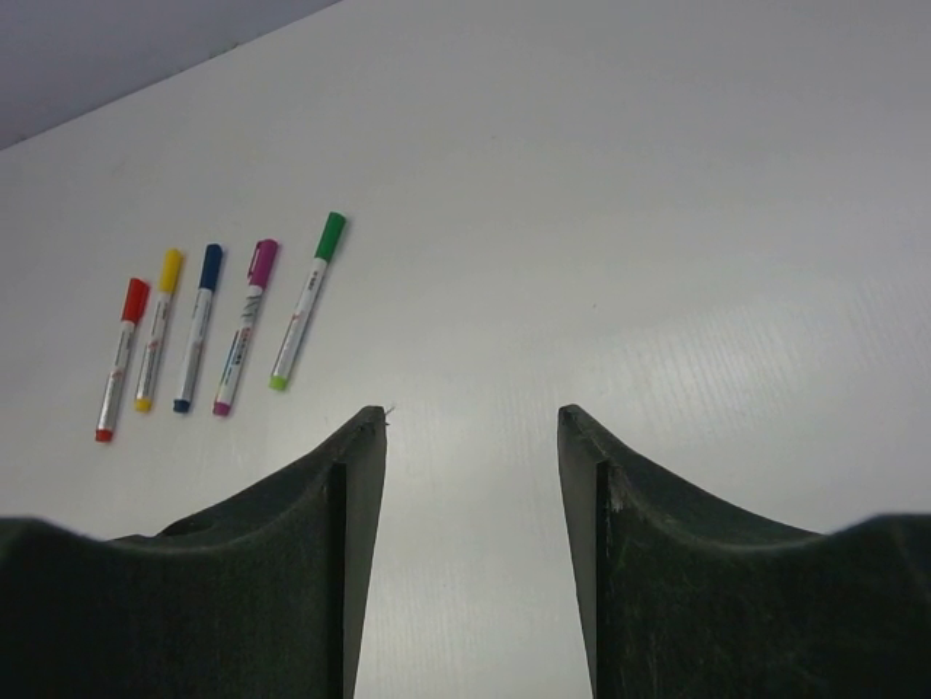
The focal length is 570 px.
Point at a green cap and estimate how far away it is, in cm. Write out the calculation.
Pixel: (335, 226)
Edge pixels: (323, 258), (339, 214)
Size in the image = √((339 - 323)² + (258 - 214)²) = 47 px
Real size ≈ 3.6 cm
Distance = focal length · real size / size in the image = 570 · 3.6 / 47 = 43.7 cm
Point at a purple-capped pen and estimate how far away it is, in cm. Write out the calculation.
Pixel: (266, 248)
Edge pixels: (219, 415), (268, 238)
Size in the image = √((268 - 219)² + (415 - 238)²) = 184 px
Real size ≈ 14.1 cm
Distance = focal length · real size / size in the image = 570 · 14.1 / 184 = 43.7 cm
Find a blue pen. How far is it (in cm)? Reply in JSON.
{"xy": [214, 254], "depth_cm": 45.9}
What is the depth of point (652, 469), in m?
0.100
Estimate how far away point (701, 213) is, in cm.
33.8
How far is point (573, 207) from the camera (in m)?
0.370
